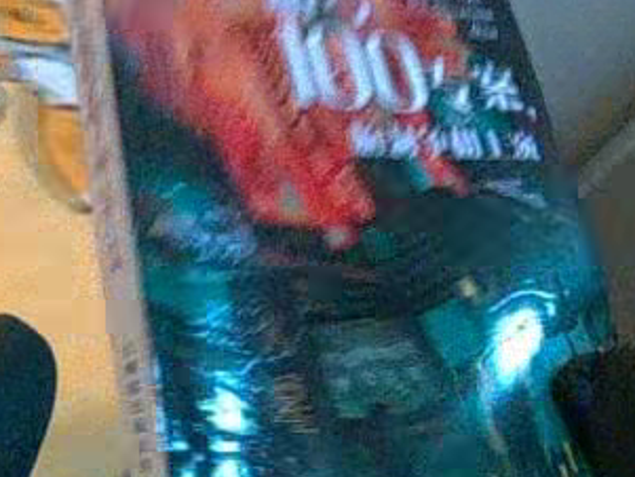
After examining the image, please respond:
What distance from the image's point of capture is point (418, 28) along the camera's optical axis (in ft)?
0.668

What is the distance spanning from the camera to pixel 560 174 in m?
0.203

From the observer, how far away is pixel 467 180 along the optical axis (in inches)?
7.36

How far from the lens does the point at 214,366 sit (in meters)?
0.141

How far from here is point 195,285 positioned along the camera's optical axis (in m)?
0.146

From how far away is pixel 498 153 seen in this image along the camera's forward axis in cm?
19.6

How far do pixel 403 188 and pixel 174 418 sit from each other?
7.1 cm

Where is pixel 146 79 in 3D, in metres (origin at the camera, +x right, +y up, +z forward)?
(-0.032, 0.029, 0.159)

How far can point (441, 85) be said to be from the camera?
198mm

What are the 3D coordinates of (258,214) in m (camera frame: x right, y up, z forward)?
(-0.011, 0.004, 0.159)

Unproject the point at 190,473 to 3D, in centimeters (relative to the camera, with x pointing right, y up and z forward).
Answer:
(-2.0, -3.7, 13.2)

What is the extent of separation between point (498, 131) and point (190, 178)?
78 mm

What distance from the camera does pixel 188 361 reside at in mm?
139

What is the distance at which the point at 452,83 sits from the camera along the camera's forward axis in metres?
0.200

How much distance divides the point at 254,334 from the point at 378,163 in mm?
50
